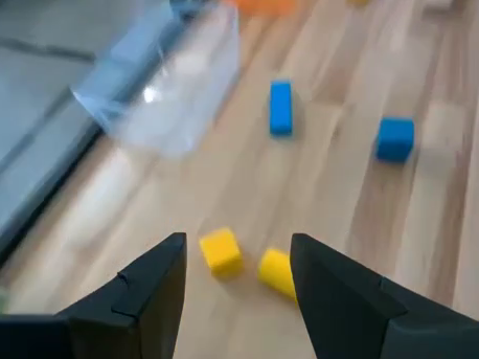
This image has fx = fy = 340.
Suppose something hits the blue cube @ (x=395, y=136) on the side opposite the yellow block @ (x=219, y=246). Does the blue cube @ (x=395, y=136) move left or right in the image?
Left.

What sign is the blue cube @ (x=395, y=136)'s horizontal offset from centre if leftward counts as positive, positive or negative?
Negative.

